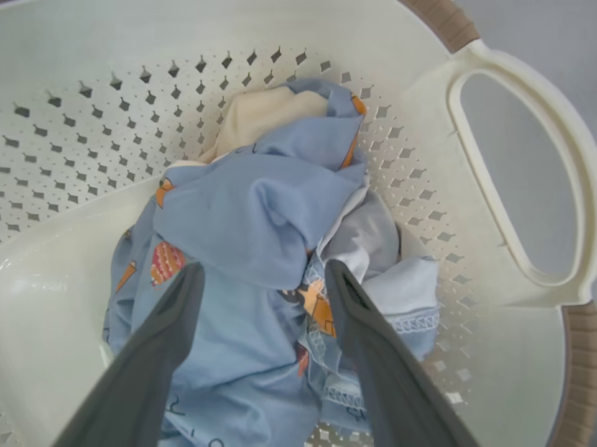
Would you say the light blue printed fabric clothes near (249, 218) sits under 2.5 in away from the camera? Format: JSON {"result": false}
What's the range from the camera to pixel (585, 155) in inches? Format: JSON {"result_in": 4.5}
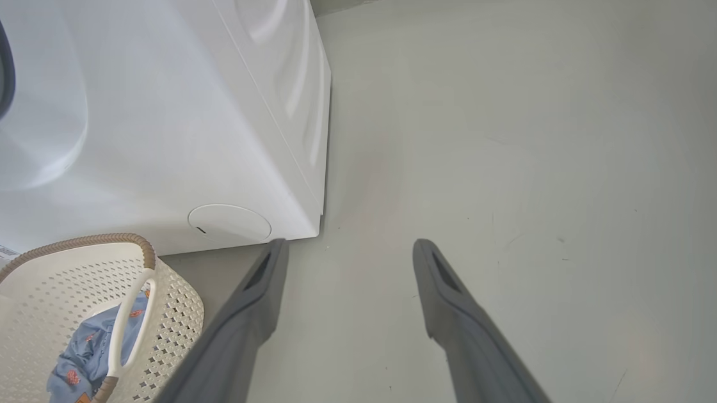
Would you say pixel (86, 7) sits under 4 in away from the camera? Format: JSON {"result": false}
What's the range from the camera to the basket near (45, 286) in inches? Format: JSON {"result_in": 16.8}
